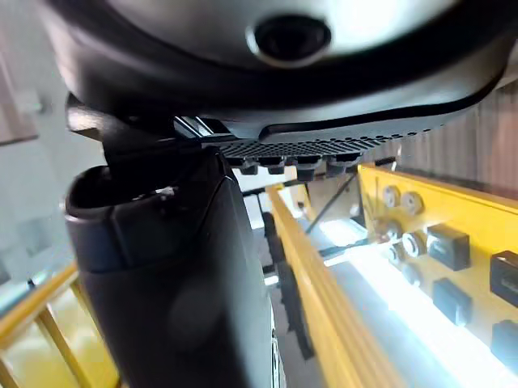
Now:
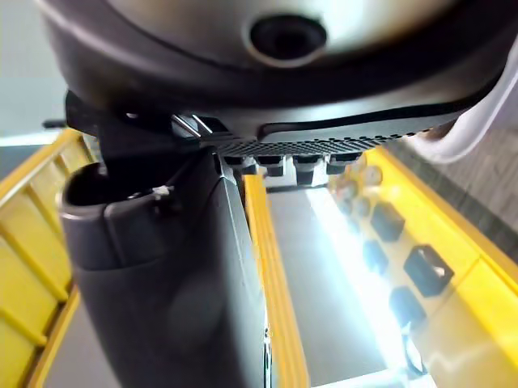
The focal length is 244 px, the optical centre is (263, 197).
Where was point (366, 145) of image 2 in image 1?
on the gripper
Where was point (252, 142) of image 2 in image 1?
on the gripper
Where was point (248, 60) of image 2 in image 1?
on the gripper
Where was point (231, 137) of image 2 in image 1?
on the gripper
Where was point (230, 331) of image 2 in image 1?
on the gripper
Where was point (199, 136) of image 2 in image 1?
on the gripper
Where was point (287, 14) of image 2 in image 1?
on the gripper
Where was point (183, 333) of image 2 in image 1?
on the gripper
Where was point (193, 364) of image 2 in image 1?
on the gripper
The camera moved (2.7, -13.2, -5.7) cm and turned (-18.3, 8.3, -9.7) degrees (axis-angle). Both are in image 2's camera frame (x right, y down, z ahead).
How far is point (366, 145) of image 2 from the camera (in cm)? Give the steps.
Match in image 1: it moves with the camera, so can't triangulate
Depth ≈ 8.2 cm
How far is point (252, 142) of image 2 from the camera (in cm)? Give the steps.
Match in image 1: it moves with the camera, so can't triangulate
Depth ≈ 7.4 cm
